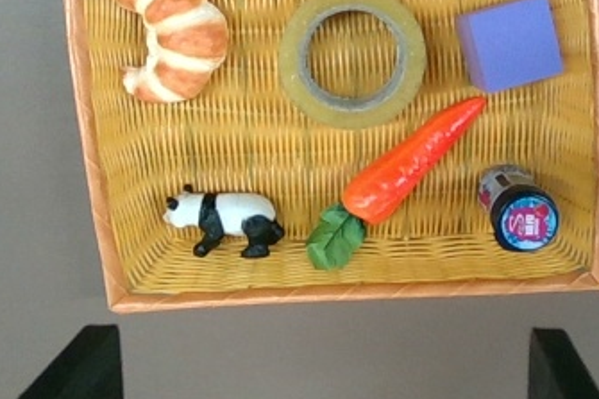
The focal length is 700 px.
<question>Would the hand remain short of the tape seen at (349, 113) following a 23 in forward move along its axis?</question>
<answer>No</answer>
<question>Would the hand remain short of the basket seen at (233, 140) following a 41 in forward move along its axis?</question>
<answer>No</answer>
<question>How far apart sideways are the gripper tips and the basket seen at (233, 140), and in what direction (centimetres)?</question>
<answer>left: 10</answer>
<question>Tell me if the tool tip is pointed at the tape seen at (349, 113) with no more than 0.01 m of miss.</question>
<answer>No</answer>
